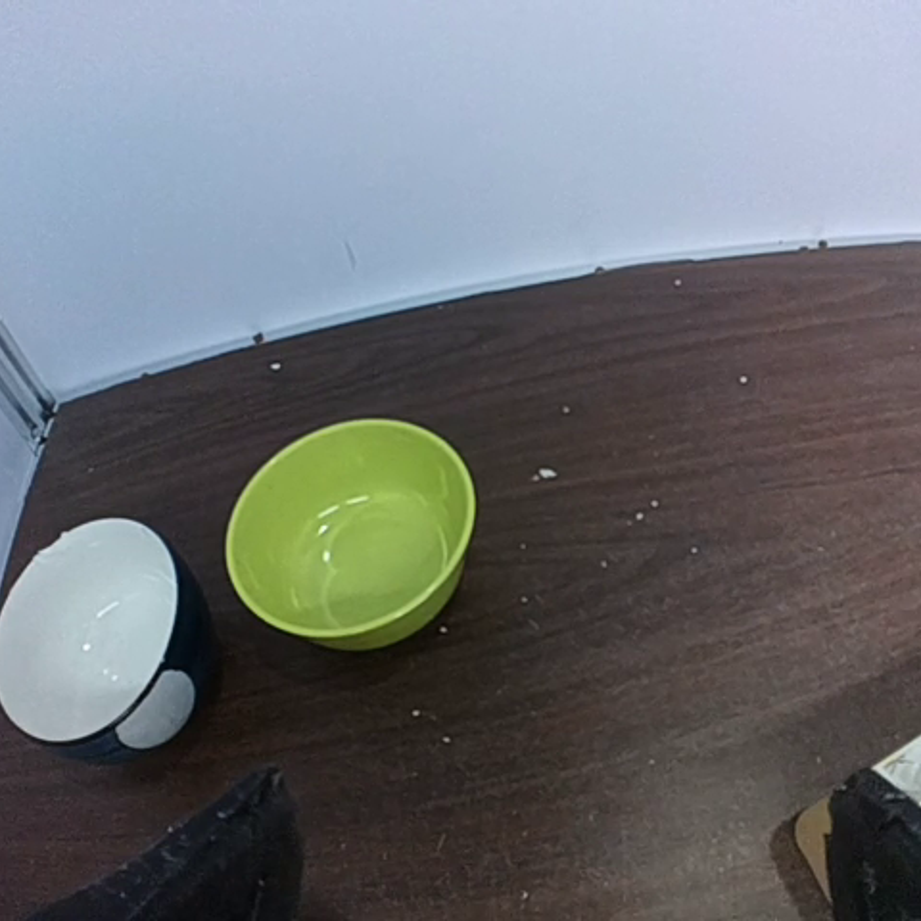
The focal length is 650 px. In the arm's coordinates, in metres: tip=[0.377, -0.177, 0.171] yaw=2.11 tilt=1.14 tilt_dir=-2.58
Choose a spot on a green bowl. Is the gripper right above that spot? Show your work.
Green bowl: pixel (350, 532)
Spot straight below the gripper: (582, 891)
Offset right in the image: about -0.113 m
Offset up in the image: about 0.161 m
Image right, in the arm's axes = (cos(yaw), sin(yaw)) = (cos(2.11), sin(2.11)) = (-0.513, 0.858)
Image up, in the arm's axes = (-sin(yaw), cos(yaw)) = (-0.858, -0.513)
Move = offset right * image right + offset up * image up = -0.113 * (-0.513, 0.858) + 0.161 * (-0.858, -0.513) = (-0.080, -0.180) m
New position = tip + move = (0.377, -0.177) + (-0.080, -0.180) = (0.297, -0.357) m
Length of the move = sqrt((-0.080)^2 + (-0.180)^2) = 0.197 m
Lined up (within 0.02 m)? 0.197 >= 0.02, so no
